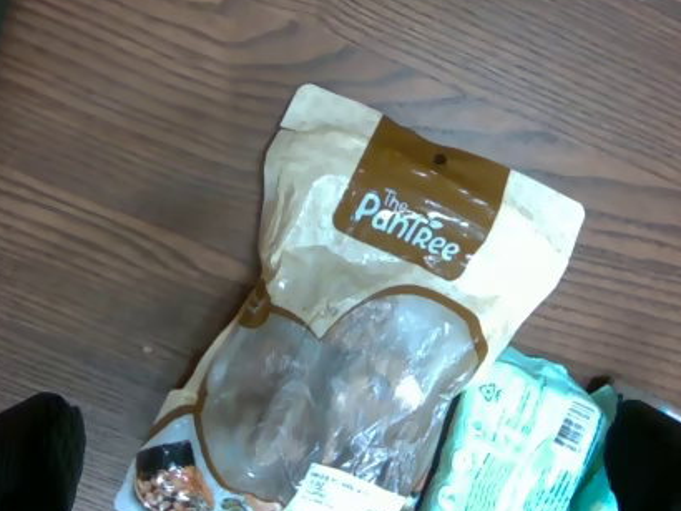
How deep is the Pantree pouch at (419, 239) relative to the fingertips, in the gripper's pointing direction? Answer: The Pantree pouch at (419, 239): 15 centimetres.
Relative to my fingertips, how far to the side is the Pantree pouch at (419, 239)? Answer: Just about 4 centimetres right.
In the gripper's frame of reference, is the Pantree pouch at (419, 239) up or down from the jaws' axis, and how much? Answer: Shift 4 centimetres down.
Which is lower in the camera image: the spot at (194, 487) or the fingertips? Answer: The spot at (194, 487) is lower in the camera image.
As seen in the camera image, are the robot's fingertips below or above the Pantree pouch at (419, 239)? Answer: The robot's fingertips appear below the Pantree pouch at (419, 239) in the camera image.
